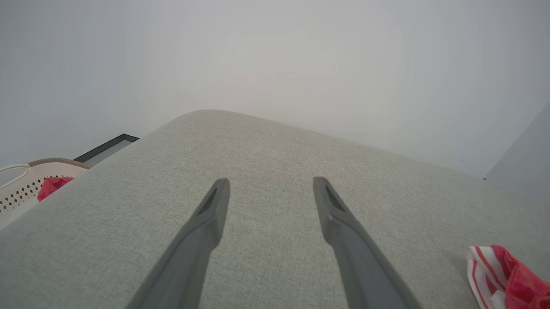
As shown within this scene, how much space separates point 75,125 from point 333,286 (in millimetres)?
929

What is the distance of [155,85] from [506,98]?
1.075m

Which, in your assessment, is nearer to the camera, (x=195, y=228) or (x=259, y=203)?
(x=195, y=228)

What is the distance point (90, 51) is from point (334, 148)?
0.865m

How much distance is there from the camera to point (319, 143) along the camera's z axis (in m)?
0.398

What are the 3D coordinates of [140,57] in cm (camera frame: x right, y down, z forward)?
(-46.0, -31.4, 71.2)

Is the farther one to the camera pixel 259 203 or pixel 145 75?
pixel 145 75

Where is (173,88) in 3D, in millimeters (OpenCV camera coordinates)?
(-355, -213, 742)

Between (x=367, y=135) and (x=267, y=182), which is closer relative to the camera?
(x=267, y=182)

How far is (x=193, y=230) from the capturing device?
7.3 centimetres

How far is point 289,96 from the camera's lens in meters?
0.661

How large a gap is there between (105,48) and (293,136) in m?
0.778

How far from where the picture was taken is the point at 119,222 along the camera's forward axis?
0.221 meters

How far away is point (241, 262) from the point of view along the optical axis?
0.201 metres

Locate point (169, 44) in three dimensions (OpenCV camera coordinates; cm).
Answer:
(-33.5, -33.3, 66.6)

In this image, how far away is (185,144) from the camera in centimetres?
34.6

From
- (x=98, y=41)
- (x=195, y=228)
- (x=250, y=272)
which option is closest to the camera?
(x=195, y=228)

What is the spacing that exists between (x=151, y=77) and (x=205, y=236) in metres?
0.834

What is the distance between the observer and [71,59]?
2.101 ft

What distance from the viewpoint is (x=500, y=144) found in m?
0.583

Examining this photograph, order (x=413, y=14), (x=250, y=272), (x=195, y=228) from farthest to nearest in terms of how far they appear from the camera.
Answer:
(x=413, y=14) → (x=250, y=272) → (x=195, y=228)

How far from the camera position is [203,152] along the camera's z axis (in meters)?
0.331

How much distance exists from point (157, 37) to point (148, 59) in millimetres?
87
